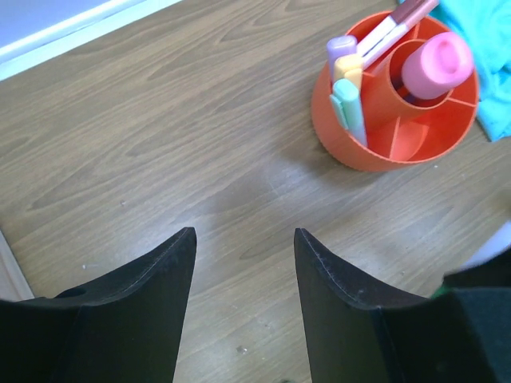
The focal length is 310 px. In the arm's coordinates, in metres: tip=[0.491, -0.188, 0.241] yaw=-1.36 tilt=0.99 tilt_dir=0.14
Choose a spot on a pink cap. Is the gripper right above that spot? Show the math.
Pink cap: pixel (441, 64)
Where the gripper would land: (234, 232)
Gap right in the image ≈ 0.151 m
Gap up in the image ≈ 0.125 m
Image right, in the arm's axes = (cos(yaw), sin(yaw)) = (cos(-1.36), sin(-1.36)) = (0.209, -0.978)
Image up, in the arm's axes = (-sin(yaw), cos(yaw)) = (0.978, 0.209)
Move = gap right · image right + gap up · image up = 0.151 · (0.209, -0.978) + 0.125 · (0.978, 0.209) = (0.154, -0.122) m
Target = tip + move = (0.491, -0.188) + (0.154, -0.122) = (0.645, -0.310) m
Length of the move = √(0.154² + (-0.122)²) = 0.196 m
Lined up (within 0.02 m)? 0.196 ≥ 0.02, so no
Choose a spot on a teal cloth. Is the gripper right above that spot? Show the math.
Teal cloth: pixel (481, 21)
Where the gripper would land: (234, 232)
Gap right in the image ≈ 0.312 m
Gap up in the image ≈ 0.263 m
Image right, in the arm's axes = (cos(yaw), sin(yaw)) = (cos(-1.36), sin(-1.36)) = (0.209, -0.978)
Image up, in the arm's axes = (-sin(yaw), cos(yaw)) = (0.978, 0.209)
Move = gap right · image right + gap up · image up = 0.312 · (0.209, -0.978) + 0.263 · (0.978, 0.209) = (0.322, -0.250) m
Target = tip + move = (0.491, -0.188) + (0.322, -0.250) = (0.813, -0.438) m
Length of the move = √(0.322² + (-0.250)²) = 0.408 m
Lined up (within 0.02 m)? 0.408 ≥ 0.02, so no
